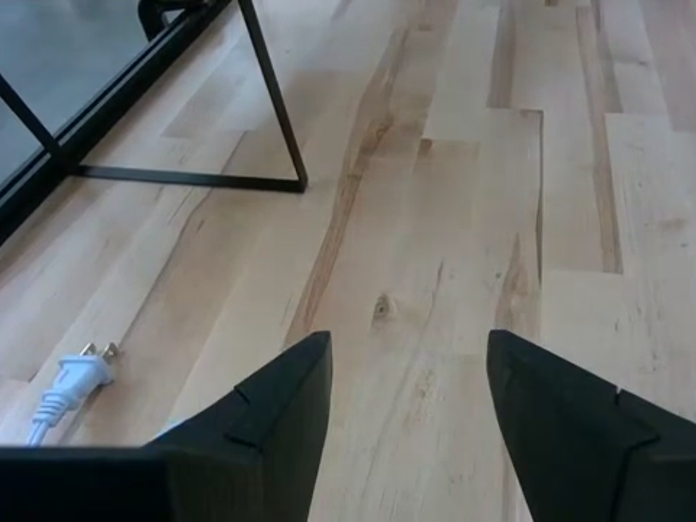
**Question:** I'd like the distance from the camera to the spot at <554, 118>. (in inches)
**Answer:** About 13.6 in.

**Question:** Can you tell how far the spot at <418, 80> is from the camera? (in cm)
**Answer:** About 40.3 cm.

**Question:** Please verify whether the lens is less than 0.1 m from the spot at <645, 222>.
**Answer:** No.

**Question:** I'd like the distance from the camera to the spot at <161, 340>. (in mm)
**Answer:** About 266 mm.

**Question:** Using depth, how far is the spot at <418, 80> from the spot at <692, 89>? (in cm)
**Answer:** About 21.2 cm.

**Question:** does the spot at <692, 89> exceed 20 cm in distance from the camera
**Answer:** Yes.

